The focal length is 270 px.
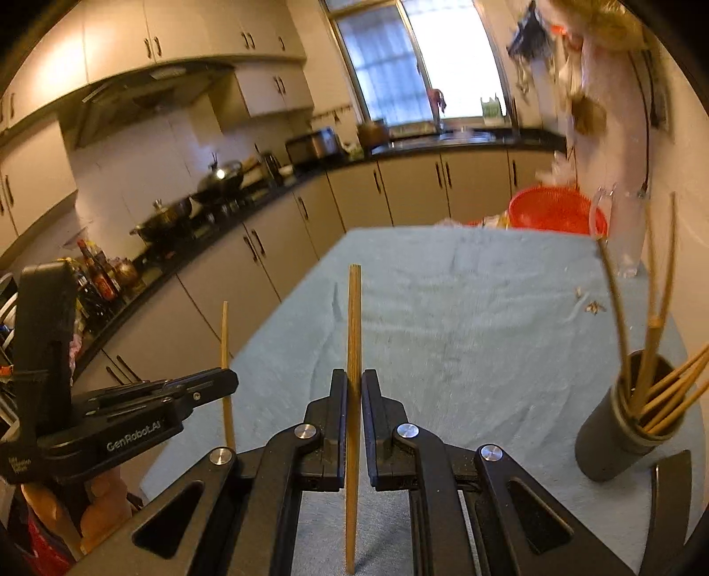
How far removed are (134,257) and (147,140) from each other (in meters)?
0.680

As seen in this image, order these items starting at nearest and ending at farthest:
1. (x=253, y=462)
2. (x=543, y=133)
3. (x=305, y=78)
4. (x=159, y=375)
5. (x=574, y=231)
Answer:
1. (x=253, y=462)
2. (x=574, y=231)
3. (x=159, y=375)
4. (x=543, y=133)
5. (x=305, y=78)

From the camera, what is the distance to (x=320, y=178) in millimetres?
1554

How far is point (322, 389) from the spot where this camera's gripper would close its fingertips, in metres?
0.209

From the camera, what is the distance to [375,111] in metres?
1.756

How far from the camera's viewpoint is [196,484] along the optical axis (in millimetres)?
54

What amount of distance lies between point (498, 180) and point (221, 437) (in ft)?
5.068

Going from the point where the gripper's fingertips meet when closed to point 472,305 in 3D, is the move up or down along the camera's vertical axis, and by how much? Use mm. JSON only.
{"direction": "up", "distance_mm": 38}

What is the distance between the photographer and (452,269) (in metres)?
0.446

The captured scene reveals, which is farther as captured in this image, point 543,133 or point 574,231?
point 543,133

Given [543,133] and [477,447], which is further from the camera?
[543,133]

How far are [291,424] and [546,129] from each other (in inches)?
78.97

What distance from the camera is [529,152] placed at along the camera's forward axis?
0.980 metres

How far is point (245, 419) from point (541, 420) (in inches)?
13.68

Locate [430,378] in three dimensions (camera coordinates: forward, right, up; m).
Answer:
(0.295, 0.093, -0.082)

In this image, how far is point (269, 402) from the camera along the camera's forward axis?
329 millimetres

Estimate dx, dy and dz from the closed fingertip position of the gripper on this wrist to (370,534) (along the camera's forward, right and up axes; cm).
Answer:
(4.6, 1.8, -16.2)

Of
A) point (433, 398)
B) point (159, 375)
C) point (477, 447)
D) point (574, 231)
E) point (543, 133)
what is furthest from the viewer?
point (543, 133)

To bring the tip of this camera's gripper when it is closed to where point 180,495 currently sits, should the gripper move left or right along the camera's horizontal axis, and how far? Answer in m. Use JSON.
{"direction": "left", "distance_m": 0.046}

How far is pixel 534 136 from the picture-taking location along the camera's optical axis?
1115 millimetres

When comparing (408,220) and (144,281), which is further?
(408,220)

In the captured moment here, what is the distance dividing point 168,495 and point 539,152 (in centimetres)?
158.5

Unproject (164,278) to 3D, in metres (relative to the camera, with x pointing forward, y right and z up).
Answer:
(0.813, -0.665, 0.103)

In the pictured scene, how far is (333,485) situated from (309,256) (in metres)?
1.541

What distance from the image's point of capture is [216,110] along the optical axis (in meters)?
1.297

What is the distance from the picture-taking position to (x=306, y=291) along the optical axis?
515 mm

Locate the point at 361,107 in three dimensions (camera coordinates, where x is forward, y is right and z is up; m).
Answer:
(1.728, 0.103, 1.575)
